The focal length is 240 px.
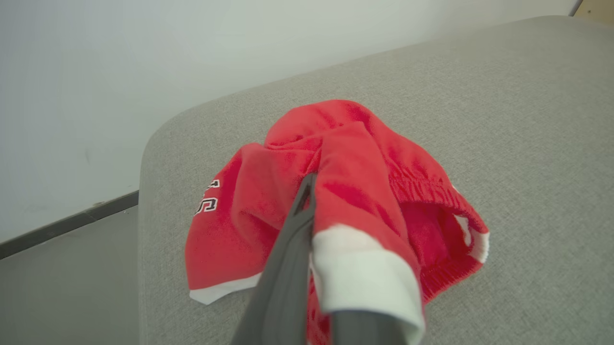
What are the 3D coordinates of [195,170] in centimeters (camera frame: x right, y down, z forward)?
(-12.2, -2.2, 25.3)

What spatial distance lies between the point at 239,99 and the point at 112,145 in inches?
15.34

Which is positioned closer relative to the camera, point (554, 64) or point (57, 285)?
point (554, 64)

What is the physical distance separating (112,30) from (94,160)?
0.960 ft

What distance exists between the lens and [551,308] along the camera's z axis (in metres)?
0.15

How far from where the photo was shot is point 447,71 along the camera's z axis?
12.95 inches

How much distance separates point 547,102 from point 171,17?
582mm

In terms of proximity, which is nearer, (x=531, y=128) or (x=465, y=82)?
(x=531, y=128)

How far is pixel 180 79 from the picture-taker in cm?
48.1

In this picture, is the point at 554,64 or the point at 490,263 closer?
the point at 490,263

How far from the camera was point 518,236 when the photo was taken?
0.594ft

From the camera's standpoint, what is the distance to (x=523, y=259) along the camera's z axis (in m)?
0.17

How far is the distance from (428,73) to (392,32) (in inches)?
14.44

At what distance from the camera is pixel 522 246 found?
176mm

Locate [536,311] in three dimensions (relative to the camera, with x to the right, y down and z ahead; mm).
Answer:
(151, 81, 150)

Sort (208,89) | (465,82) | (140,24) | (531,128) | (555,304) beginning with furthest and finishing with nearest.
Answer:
(208,89) → (140,24) → (465,82) → (531,128) → (555,304)

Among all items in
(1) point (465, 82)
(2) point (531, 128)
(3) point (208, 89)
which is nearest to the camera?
(2) point (531, 128)

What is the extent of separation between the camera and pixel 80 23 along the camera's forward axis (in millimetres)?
354

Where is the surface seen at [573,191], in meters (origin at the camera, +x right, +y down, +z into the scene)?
(0.238, 0.001, 0.202)

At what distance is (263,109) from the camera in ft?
1.02

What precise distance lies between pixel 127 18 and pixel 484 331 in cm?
60.7

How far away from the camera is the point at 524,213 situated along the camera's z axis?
192 millimetres

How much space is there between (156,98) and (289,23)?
322 millimetres
